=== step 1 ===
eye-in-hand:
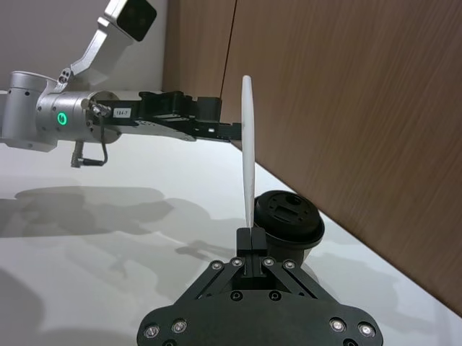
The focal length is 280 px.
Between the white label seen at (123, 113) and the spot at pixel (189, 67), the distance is 59.6 centimetres.
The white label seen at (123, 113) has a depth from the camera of 27.5 centimetres.
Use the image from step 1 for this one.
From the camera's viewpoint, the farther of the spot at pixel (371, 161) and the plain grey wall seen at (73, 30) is the plain grey wall seen at (73, 30).
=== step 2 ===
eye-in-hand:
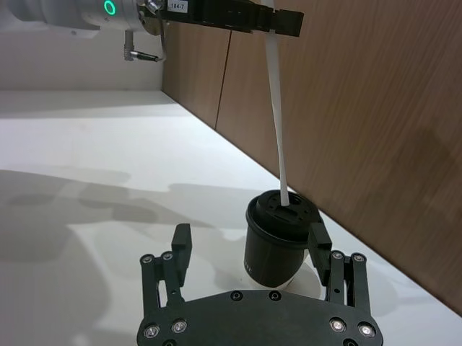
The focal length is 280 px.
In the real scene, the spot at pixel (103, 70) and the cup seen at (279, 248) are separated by 80.9 centimetres, point to point.
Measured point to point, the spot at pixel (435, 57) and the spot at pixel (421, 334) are 32.8 centimetres apart.
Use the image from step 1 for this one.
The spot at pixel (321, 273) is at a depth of 38.7 centimetres.
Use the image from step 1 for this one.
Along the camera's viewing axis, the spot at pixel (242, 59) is 62.0 centimetres out.
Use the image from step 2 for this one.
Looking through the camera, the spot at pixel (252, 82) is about 60.8 centimetres away.
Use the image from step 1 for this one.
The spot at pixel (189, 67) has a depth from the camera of 81.7 centimetres.
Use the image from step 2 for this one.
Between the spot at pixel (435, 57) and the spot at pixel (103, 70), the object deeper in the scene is the spot at pixel (103, 70).
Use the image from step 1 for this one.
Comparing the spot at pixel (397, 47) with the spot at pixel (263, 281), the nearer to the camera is the spot at pixel (263, 281).
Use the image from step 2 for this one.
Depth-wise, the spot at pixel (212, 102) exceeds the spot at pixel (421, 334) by 41.7 centimetres.
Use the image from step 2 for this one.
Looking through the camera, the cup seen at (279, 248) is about 29.5 centimetres away.
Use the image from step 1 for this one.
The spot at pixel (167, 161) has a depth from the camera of 56.2 centimetres.
